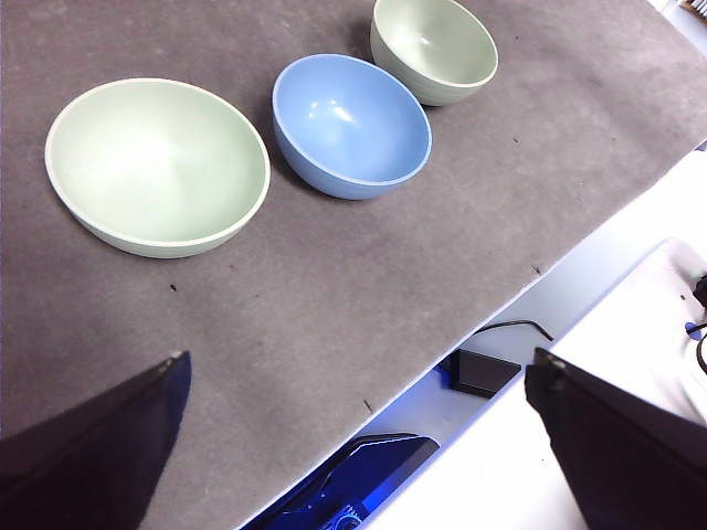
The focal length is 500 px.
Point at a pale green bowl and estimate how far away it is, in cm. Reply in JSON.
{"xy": [158, 166], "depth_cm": 38.2}
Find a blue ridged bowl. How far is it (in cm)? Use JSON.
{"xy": [351, 124], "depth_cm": 47.2}
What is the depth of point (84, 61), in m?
0.414
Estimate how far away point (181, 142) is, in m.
0.386
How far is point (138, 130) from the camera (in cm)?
37.0
